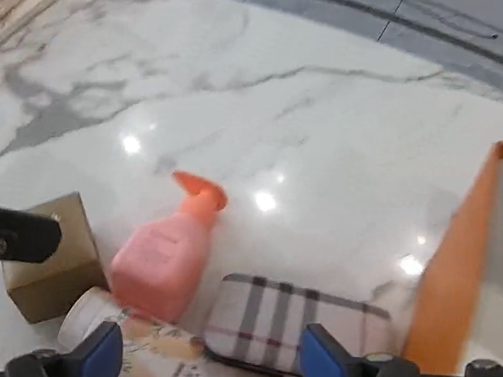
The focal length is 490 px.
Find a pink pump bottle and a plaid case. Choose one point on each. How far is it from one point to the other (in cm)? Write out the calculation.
Pink pump bottle: at (157, 268), depth ≈ 25.6 cm
Plaid case: at (258, 318), depth ≈ 25.5 cm
Difference across the image ≈ 6.0 cm
Depth difference = 25.6 - 25.5 = 0.1 cm
Distance = sqrt(difference across the image^2 + depth difference^2) = sqrt(6.0^2 + 0.1^2) = 6.0 cm
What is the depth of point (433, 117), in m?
0.401
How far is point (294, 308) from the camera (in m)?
0.262
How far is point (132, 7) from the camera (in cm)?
52.5
